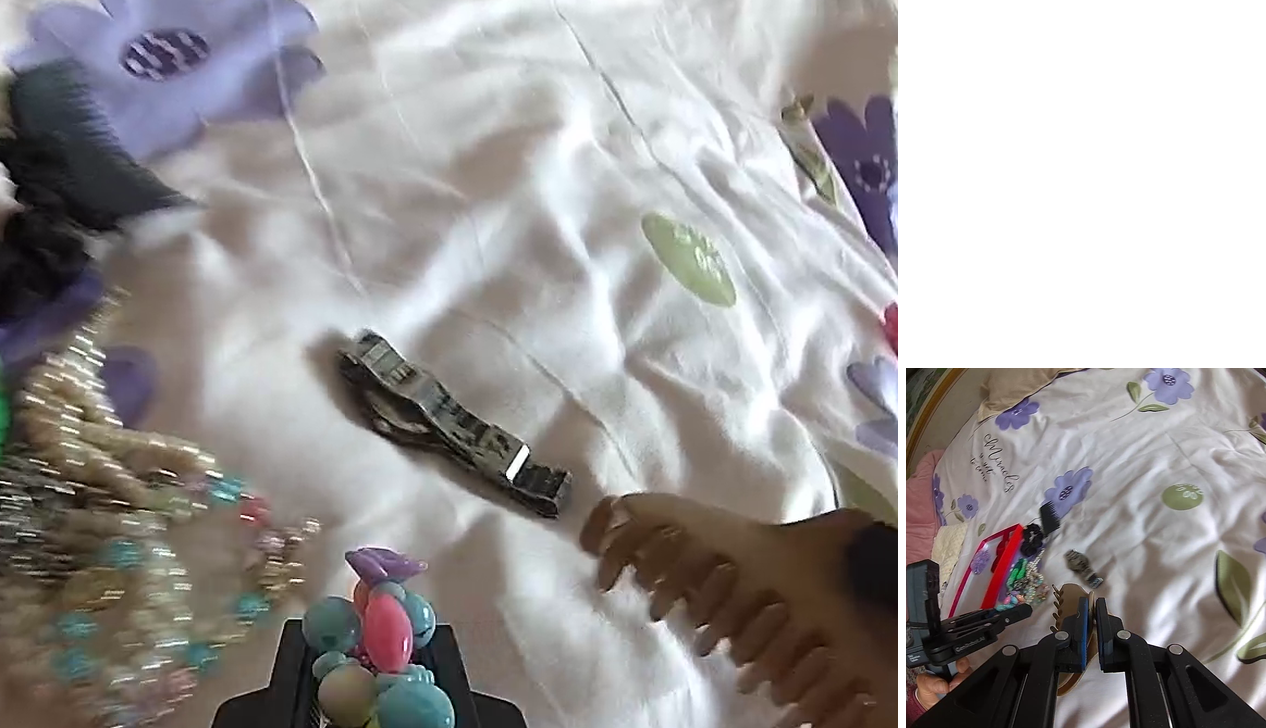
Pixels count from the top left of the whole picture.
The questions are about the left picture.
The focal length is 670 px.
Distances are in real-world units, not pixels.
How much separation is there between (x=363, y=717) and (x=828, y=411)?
32.6cm

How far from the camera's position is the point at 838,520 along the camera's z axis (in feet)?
0.478

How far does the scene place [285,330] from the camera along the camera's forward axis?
0.220 m

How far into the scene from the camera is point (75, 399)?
0.174m

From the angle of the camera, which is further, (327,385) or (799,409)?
(799,409)

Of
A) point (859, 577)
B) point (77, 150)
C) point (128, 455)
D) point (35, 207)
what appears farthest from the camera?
point (77, 150)

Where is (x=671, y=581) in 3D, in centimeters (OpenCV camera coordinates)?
(5.5, 5.0, 15.0)

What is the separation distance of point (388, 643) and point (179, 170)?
239 mm

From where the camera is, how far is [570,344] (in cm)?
26.7

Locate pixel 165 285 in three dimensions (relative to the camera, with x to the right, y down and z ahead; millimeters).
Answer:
(-97, -30, 218)

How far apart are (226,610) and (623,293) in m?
0.219

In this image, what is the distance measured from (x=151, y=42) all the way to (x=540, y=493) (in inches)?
11.54

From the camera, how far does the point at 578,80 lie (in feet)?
1.441

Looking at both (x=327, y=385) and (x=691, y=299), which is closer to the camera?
(x=327, y=385)

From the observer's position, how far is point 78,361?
0.182 meters

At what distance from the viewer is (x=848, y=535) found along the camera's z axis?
0.142 metres

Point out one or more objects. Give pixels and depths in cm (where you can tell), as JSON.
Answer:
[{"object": "bead bracelet", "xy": [382, 674]}, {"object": "bed", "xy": [562, 142], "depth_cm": 36.9}]

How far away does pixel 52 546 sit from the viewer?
145 mm
